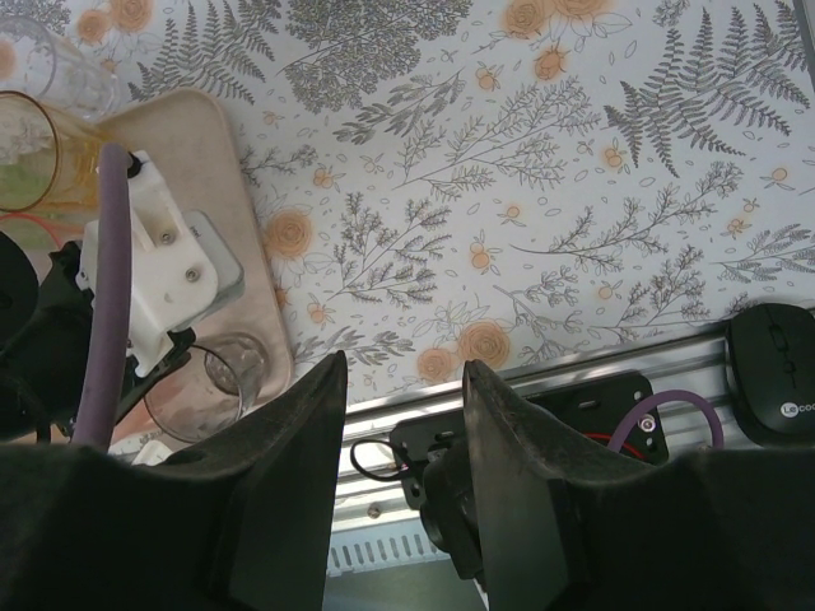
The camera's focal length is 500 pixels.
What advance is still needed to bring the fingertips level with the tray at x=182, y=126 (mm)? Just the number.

299

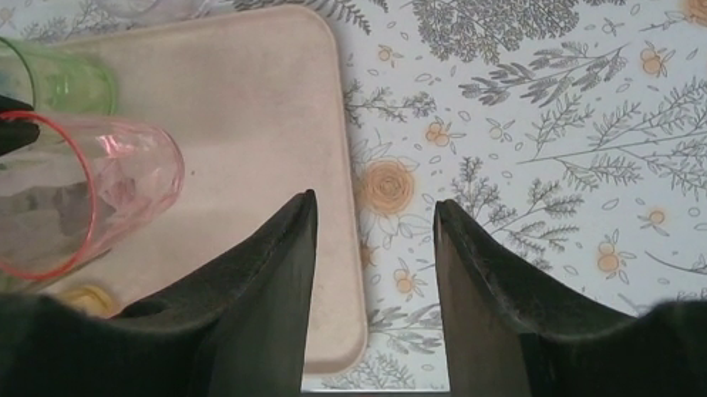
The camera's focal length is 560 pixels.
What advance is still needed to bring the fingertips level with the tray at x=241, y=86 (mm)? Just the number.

216

